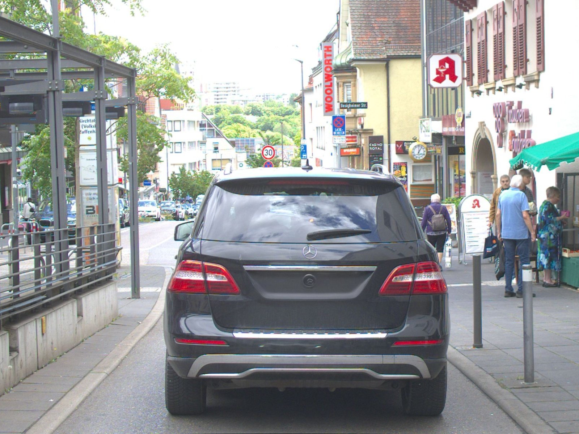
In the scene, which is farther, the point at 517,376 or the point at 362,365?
the point at 517,376

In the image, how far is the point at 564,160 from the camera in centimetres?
1754

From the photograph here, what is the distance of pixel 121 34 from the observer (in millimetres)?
23994

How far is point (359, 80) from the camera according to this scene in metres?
59.3

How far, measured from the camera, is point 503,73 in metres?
26.4

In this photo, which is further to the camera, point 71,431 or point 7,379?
point 7,379

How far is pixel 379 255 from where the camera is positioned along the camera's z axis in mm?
7641

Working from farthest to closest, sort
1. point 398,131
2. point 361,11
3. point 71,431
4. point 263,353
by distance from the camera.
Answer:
point 361,11 → point 398,131 → point 71,431 → point 263,353

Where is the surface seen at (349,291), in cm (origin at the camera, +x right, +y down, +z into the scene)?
(38, 46, 775)

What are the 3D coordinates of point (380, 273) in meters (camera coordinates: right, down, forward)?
(0.57, 0.35, 7.72)

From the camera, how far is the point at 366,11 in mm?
57082

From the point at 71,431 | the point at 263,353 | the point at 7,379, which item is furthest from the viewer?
the point at 7,379

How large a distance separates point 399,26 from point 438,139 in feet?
31.9

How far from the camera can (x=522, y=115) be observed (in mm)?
23293

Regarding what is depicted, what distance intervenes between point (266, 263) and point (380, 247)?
0.73 m

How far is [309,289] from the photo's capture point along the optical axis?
7648mm

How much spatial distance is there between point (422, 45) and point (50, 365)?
47196 millimetres

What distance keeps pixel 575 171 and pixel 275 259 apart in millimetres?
13565

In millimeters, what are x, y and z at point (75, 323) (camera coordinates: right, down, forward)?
(-2044, 1011, 11858)

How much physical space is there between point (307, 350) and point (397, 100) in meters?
49.0

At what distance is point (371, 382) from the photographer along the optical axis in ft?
25.0

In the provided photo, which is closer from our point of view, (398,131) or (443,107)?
(443,107)

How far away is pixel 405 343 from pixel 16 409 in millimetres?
2952
